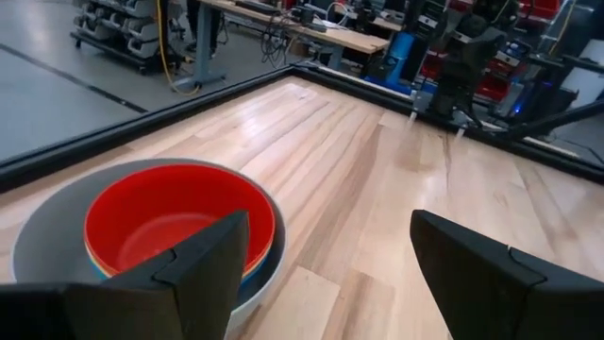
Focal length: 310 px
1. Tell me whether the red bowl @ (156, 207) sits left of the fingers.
yes
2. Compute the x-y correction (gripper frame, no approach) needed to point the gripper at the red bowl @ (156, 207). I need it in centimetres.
13 to the left and 5 down
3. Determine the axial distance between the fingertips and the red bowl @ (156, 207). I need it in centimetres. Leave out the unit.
12
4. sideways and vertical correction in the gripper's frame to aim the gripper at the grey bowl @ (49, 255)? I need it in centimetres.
16 to the left and 5 down
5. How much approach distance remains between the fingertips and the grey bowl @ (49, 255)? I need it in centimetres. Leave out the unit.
5
